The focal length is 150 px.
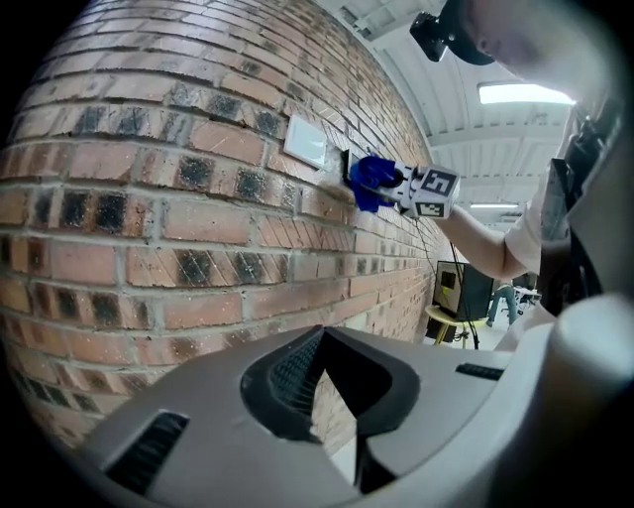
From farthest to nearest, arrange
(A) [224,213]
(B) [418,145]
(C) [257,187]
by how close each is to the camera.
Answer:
(B) [418,145] → (C) [257,187] → (A) [224,213]

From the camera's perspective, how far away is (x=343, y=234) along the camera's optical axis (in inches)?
13.65

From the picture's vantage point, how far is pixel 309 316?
0.976ft

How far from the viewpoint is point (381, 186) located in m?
0.29

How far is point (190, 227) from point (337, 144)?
348mm

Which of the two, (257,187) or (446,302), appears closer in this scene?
(257,187)

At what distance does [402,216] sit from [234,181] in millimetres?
681

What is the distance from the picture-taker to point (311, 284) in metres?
0.29

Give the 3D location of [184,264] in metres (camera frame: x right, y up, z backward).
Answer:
(-0.168, -0.014, -0.152)

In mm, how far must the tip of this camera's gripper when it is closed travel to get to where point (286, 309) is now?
170

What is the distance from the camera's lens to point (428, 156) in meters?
1.29

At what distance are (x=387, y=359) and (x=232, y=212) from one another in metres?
0.23

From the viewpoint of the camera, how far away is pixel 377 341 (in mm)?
80

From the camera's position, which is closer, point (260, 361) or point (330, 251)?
point (260, 361)

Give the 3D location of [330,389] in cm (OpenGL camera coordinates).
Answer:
(3.7, -42.6, -37.2)

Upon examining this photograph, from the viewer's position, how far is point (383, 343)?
7.7 cm

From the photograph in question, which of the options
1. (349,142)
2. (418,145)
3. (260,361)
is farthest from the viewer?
(418,145)

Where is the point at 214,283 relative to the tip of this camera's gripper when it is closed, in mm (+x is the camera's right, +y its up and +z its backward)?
(-150, 12, -69)

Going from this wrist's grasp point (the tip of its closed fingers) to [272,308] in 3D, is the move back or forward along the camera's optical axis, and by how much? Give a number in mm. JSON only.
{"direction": "forward", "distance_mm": 131}

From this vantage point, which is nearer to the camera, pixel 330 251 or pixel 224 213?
pixel 224 213

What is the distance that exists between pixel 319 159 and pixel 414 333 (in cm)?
164.8

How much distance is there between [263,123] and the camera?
0.640 feet

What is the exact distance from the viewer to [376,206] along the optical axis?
1.108ft

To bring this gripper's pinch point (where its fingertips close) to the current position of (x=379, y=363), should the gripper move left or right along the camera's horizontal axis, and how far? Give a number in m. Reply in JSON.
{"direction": "right", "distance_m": 0.021}

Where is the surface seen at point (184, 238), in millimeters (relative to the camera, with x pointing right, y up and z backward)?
(-167, 18, -150)

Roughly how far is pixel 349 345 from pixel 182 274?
0.20 meters

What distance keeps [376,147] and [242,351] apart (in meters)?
0.62
